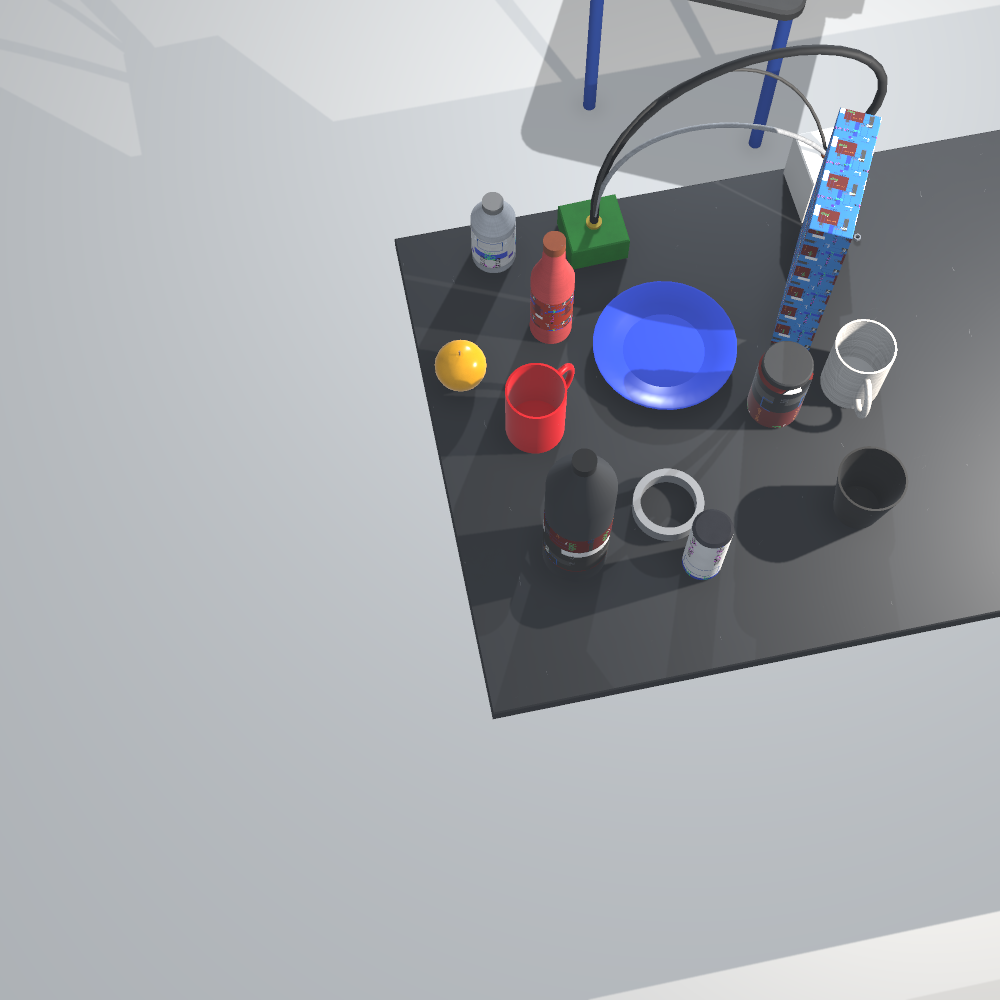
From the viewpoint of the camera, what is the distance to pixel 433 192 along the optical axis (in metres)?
3.404

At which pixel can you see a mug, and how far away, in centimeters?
[861, 354], 217.9 centimeters

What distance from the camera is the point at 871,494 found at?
6.938 ft

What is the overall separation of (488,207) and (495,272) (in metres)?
0.141

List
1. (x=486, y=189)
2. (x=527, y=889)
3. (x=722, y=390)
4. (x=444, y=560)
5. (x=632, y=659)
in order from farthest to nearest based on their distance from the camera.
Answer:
(x=486, y=189) → (x=444, y=560) → (x=527, y=889) → (x=722, y=390) → (x=632, y=659)

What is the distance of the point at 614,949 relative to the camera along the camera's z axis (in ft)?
9.219

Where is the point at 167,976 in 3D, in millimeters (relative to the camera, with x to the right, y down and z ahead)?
(-601, 861, 2799)

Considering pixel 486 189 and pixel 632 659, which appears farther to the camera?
pixel 486 189

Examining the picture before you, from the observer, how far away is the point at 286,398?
10.572 ft

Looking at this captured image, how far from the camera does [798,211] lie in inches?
89.67

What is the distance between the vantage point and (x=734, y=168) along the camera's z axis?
3420mm

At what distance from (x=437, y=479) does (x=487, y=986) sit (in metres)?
0.992

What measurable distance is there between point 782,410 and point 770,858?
3.630ft

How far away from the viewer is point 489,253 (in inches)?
86.63

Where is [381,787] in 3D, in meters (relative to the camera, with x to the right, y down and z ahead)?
(-0.223, 0.542, 2.922)

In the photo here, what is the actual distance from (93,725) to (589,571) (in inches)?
52.34

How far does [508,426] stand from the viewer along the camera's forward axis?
2116mm

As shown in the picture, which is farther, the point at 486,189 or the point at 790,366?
the point at 486,189

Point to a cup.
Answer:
(868, 486)
